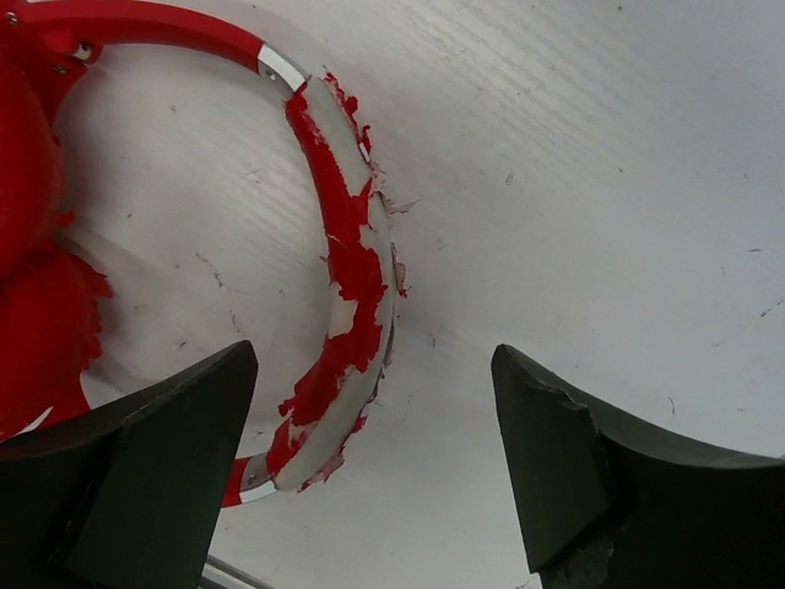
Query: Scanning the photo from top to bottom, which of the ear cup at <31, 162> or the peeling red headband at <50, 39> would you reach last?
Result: The ear cup.
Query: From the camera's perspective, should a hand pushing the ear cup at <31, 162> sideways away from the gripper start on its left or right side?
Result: Right.
